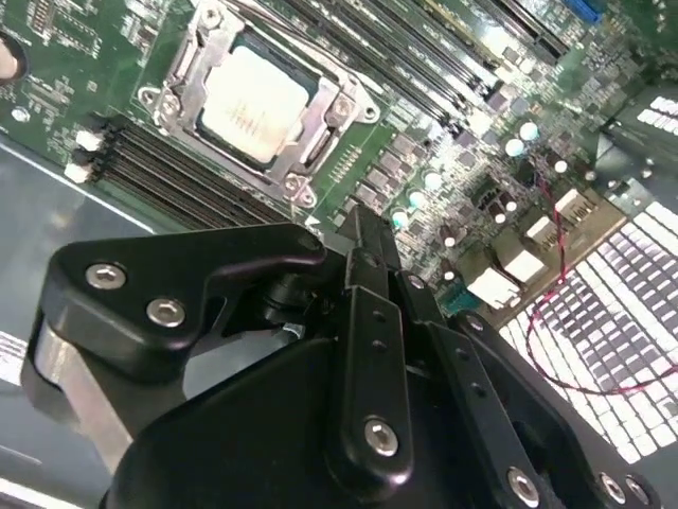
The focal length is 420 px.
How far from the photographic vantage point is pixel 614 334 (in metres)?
0.163

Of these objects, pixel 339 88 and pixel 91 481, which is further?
pixel 339 88

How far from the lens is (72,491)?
12.5 cm

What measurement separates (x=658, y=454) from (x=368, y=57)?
186mm

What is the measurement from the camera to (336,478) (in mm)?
61

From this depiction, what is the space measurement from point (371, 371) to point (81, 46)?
215 mm

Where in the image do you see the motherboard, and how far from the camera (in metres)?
(445, 159), 0.216 metres

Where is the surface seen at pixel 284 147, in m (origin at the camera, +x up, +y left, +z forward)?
(0.052, 0.027, 0.210)

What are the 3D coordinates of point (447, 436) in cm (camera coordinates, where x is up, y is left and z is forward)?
(-3.4, -2.1, 7.8)

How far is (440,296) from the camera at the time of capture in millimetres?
260

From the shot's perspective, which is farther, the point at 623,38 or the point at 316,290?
the point at 623,38

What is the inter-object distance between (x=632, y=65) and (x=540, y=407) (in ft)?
0.574

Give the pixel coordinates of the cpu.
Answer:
(252, 103)

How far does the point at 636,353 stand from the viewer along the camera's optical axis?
15.2 centimetres

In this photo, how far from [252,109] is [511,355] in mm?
158

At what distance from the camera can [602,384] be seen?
157mm

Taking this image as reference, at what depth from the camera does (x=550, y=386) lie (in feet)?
0.333

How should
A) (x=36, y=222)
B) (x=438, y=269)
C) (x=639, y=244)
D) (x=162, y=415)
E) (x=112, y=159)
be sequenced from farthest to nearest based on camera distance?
(x=438, y=269), (x=112, y=159), (x=36, y=222), (x=639, y=244), (x=162, y=415)

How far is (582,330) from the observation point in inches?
6.97
